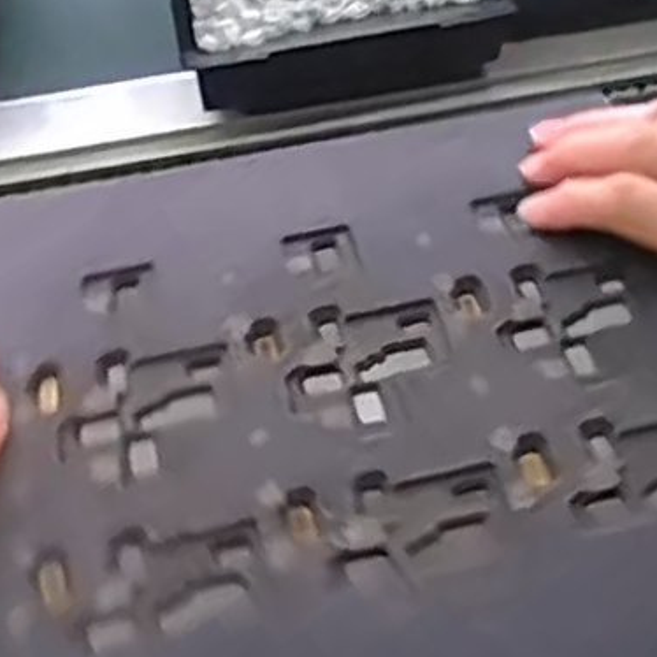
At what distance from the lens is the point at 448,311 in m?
0.38

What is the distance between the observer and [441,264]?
0.39 metres

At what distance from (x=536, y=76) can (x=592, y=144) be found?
0.16 metres

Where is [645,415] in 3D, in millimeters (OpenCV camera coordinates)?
(99, 27, 347)

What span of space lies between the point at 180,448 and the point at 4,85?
0.30 meters

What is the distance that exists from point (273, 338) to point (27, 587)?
10.6 cm

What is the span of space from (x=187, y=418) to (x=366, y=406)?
5.6cm

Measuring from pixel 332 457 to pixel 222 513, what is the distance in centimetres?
3.7

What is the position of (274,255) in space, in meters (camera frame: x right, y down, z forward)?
(-0.019, -0.026, 0.396)

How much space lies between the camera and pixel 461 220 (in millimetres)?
402

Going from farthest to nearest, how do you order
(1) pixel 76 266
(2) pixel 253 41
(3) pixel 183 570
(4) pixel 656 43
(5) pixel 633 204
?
(4) pixel 656 43 > (2) pixel 253 41 > (1) pixel 76 266 > (5) pixel 633 204 > (3) pixel 183 570

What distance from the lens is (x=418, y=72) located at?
20.15 inches

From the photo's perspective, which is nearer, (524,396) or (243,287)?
(524,396)

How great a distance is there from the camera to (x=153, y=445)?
13.92 inches

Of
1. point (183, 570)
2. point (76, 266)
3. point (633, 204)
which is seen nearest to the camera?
point (183, 570)

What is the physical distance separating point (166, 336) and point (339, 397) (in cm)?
6.4

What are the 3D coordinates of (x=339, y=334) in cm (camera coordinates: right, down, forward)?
(0.4, 0.2, 37.6)

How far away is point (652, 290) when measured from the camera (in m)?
0.38

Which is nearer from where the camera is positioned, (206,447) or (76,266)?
(206,447)

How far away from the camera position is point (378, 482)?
0.34 metres

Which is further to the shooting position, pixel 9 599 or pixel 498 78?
pixel 498 78

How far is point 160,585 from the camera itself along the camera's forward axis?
321 mm

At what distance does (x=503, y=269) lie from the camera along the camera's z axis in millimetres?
386
